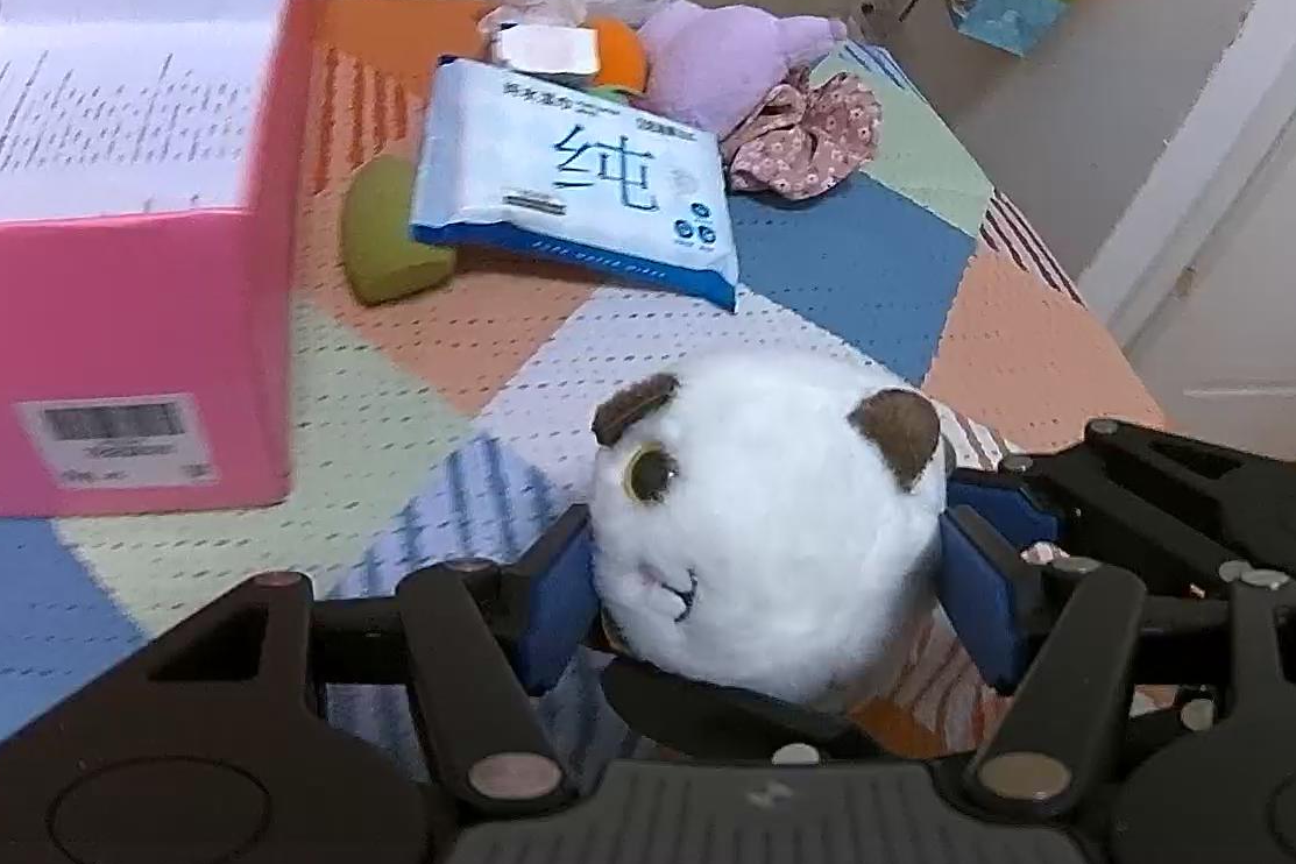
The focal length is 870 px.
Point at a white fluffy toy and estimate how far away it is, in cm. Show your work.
Position in the image: (769, 498)
Opposite edges: (592, 521), (937, 533)
Size in the image = sqrt((937 - 592)^2 + (533 - 521)^2) = 345 px
Physical size: about 6.0 cm
Distance = focal length * physical size / size in the image = 870 * 6.0 / 345 = 15.1 cm
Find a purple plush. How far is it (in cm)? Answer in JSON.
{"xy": [717, 62], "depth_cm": 37.8}
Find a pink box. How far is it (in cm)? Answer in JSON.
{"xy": [70, 30], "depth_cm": 32.0}
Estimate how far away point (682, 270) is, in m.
0.324
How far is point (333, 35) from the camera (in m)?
0.393
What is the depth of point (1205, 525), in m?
0.169
